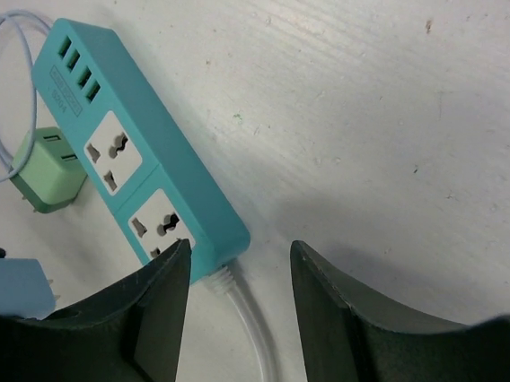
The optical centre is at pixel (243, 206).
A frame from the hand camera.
Taking the camera as the origin, where is the teal power strip? Express it as x, y, z in centimetres along x right, y down, z forward.
=> (-3.9, -0.4, 17.2)
